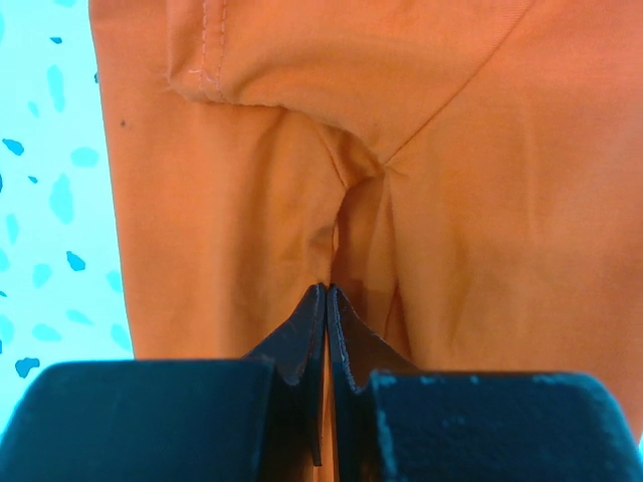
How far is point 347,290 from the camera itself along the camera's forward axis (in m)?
0.146

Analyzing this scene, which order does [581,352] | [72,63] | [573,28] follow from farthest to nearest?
1. [72,63]
2. [581,352]
3. [573,28]

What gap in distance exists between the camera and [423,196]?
124mm

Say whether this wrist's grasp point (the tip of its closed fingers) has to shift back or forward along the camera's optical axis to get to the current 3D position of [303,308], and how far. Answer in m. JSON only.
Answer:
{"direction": "back", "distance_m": 0.033}

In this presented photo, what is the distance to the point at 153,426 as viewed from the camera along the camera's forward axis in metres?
0.030

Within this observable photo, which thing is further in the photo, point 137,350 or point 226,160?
point 137,350

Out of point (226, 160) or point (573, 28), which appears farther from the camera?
point (226, 160)

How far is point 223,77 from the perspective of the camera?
12.1cm

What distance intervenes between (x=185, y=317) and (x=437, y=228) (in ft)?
0.358

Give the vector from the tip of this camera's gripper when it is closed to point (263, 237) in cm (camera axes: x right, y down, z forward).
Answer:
(-2.3, -2.2, 0.0)

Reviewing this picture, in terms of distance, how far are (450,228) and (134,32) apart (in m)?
0.130

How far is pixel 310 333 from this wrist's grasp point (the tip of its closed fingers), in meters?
0.054

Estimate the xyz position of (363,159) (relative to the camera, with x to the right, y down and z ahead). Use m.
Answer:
(0.011, -0.029, 0.131)

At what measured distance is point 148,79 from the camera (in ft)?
0.470

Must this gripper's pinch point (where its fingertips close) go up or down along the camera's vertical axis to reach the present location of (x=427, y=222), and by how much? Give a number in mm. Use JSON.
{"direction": "up", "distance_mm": 26}

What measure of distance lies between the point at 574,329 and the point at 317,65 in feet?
0.382

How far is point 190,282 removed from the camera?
0.162m

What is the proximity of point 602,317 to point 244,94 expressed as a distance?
13.4 cm

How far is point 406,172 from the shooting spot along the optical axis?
0.402ft

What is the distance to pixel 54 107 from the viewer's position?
0.162m

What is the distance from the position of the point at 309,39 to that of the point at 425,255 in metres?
0.074

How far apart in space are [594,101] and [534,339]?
0.075m

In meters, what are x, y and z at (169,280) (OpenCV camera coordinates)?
(-0.066, 0.014, 0.163)

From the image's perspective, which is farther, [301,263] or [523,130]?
[301,263]

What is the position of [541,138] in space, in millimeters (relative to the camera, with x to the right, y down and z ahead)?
(62, -32, 115)

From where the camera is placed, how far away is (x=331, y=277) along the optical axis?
0.147 m

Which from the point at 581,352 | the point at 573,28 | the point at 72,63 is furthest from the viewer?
the point at 72,63
